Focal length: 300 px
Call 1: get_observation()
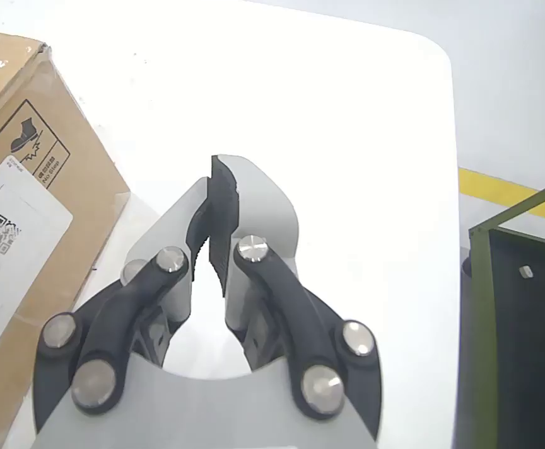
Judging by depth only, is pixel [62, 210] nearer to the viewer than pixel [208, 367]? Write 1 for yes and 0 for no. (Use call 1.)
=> 1
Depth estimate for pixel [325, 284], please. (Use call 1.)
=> ~0.268 metres
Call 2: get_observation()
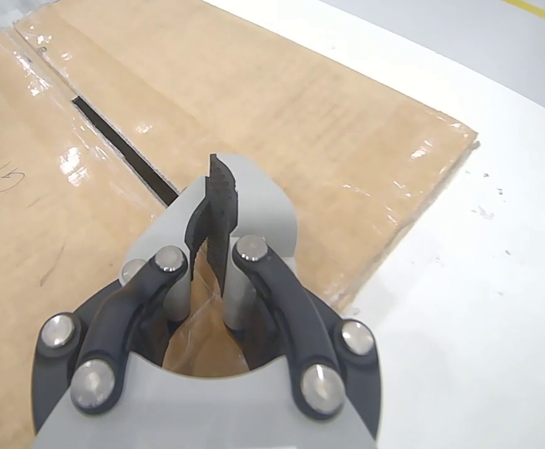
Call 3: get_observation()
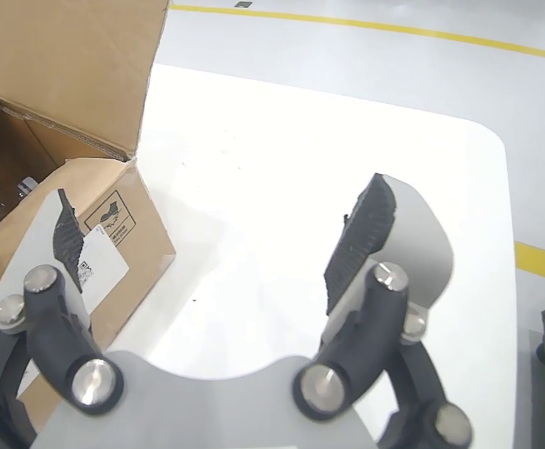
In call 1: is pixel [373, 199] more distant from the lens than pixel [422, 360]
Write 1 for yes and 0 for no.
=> 1
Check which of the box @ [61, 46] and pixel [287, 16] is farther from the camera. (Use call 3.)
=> pixel [287, 16]
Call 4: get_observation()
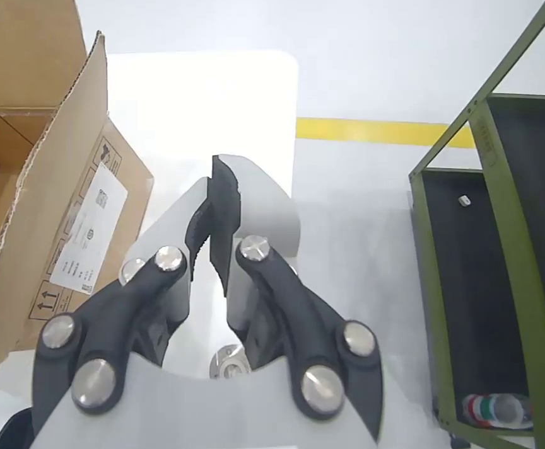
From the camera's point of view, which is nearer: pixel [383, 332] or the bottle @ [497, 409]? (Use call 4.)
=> the bottle @ [497, 409]
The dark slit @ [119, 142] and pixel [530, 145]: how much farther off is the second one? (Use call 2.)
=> ~0.218 metres
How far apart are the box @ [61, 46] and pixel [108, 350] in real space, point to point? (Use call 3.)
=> ~0.291 metres
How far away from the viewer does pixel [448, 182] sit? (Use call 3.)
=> ~0.417 metres
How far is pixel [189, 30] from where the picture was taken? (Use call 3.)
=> ~1.832 metres
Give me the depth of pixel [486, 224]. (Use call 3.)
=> ~0.387 metres
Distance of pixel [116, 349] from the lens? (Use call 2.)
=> ~0.062 metres
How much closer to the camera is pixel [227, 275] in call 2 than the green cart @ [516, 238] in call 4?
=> 0.488 metres
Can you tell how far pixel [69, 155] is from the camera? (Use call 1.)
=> ~0.163 metres
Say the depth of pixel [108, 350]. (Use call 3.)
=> ~0.293 metres
